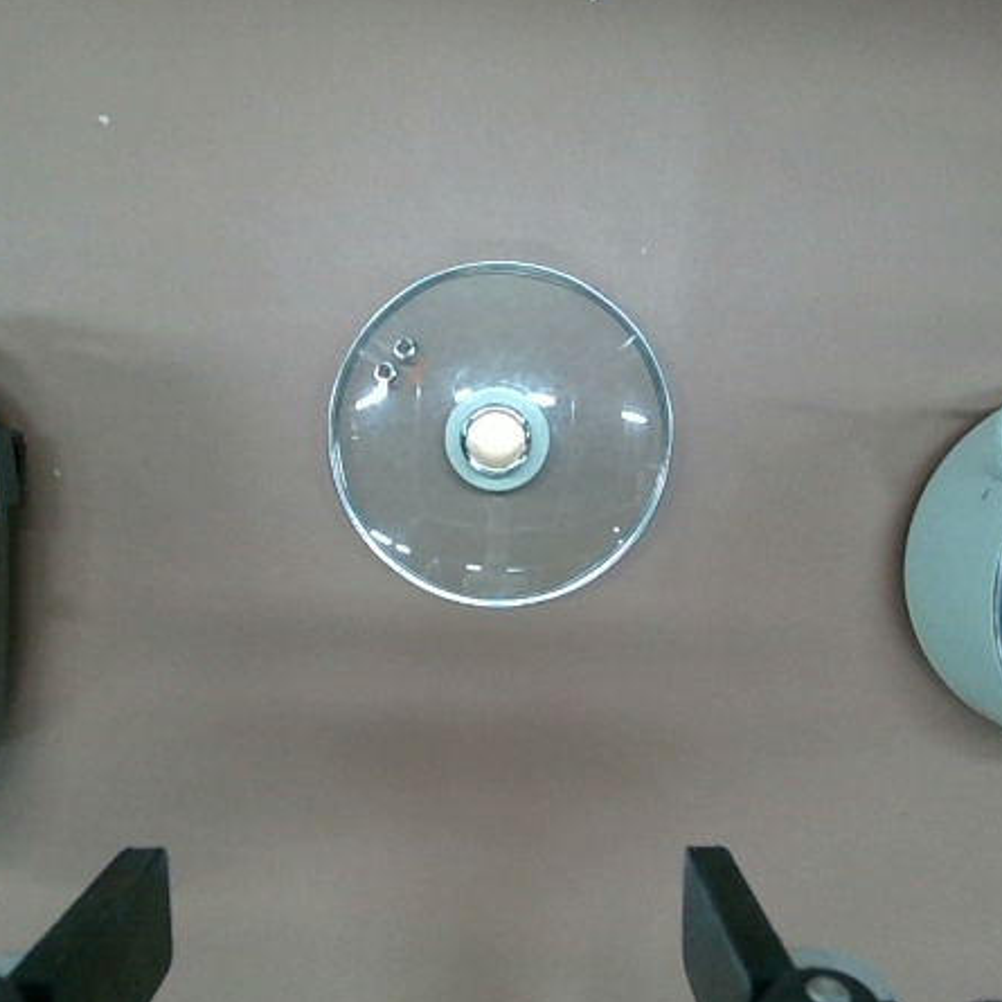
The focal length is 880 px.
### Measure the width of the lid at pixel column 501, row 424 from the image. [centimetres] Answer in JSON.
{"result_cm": 24.0}

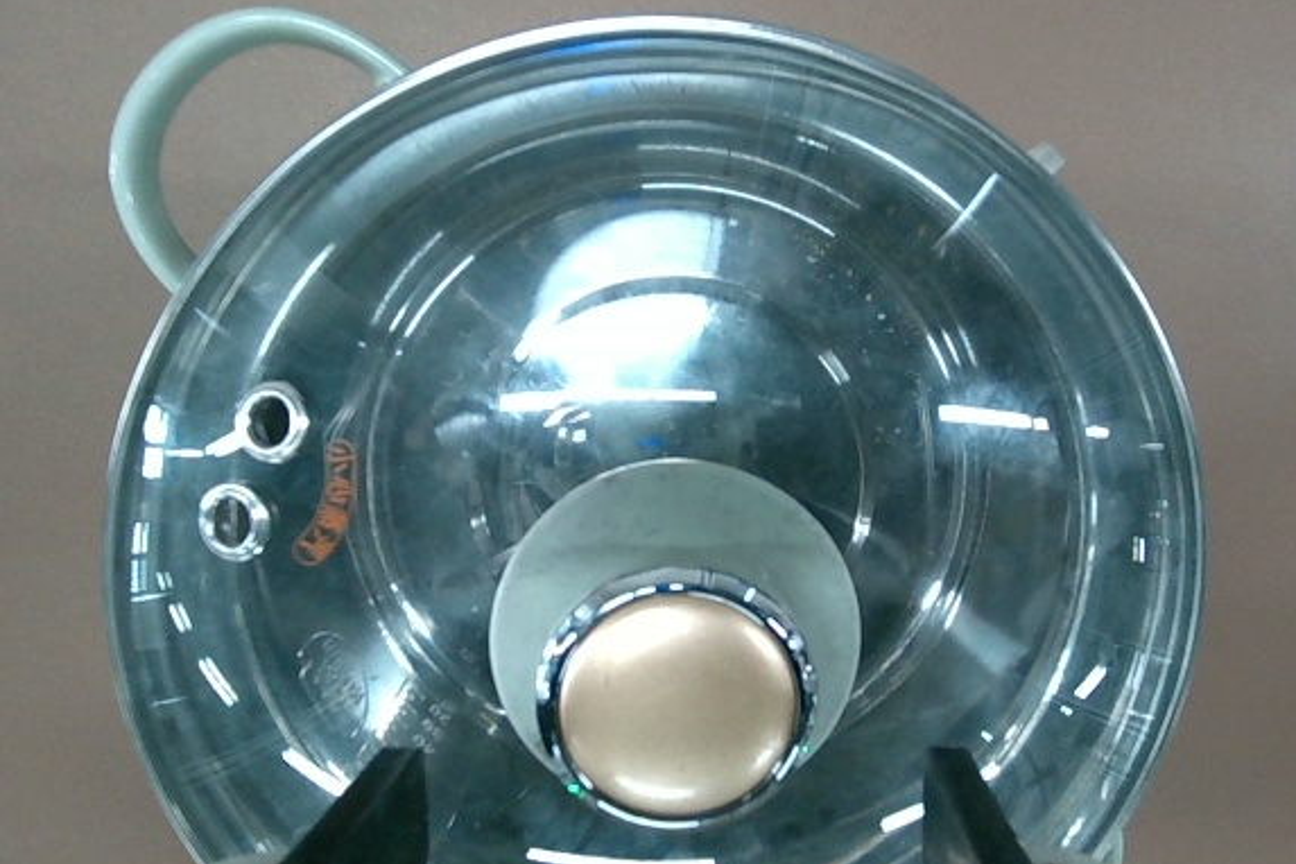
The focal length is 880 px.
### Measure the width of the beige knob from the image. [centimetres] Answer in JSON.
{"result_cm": 3.8}

